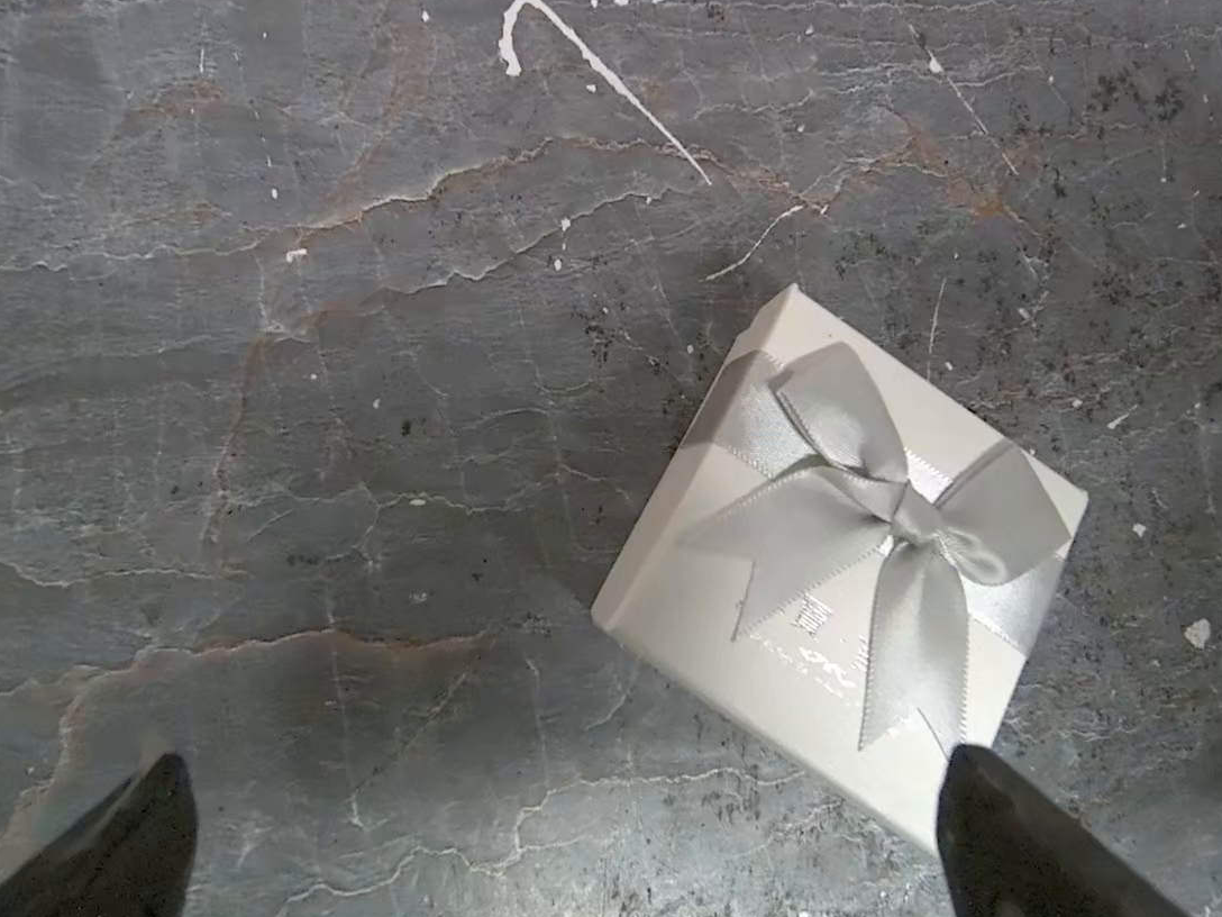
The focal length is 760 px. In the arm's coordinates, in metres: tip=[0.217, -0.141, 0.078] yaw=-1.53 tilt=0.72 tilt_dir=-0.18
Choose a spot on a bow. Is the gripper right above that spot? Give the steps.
Bow: pixel (836, 505)
Spot straight below the gripper: (510, 710)
Error right in the image ≈ 0.057 m
Error up in the image ≈ 0.038 m
Image right, in the arm's axes = (cos(yaw), sin(yaw)) = (cos(-1.53), sin(-1.53)) = (0.041, -0.999)
Image up, in the arm's axes = (-sin(yaw), cos(yaw)) = (0.999, 0.041)
Move = error right · image right + error up · image up = 0.057 · (0.041, -0.999) + 0.038 · (0.999, 0.041) = (0.040, -0.055) m
New position = tip + move = (0.217, -0.141) + (0.040, -0.055) = (0.257, -0.196) m
Length of the move = √(0.040² + (-0.055)²) = 0.068 m
Lined up (within 0.02 m)? 0.068 ≥ 0.02, so no
